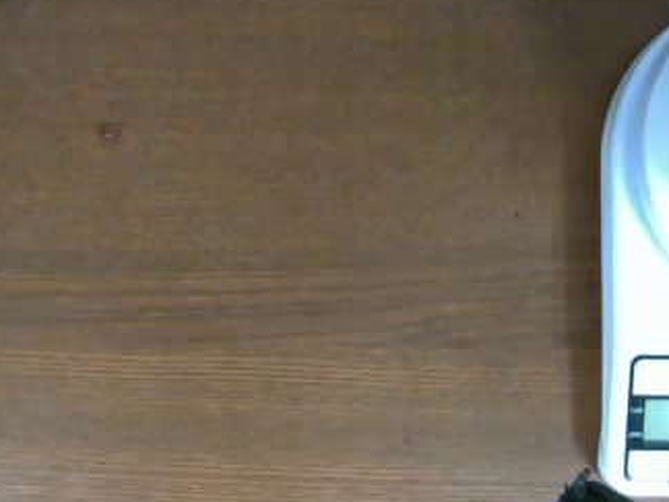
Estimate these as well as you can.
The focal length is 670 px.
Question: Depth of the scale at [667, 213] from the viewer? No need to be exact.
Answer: Around 295 millimetres.

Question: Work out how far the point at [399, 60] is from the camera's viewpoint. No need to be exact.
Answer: Approximately 327 millimetres.

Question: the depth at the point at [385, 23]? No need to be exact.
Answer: 328 millimetres.

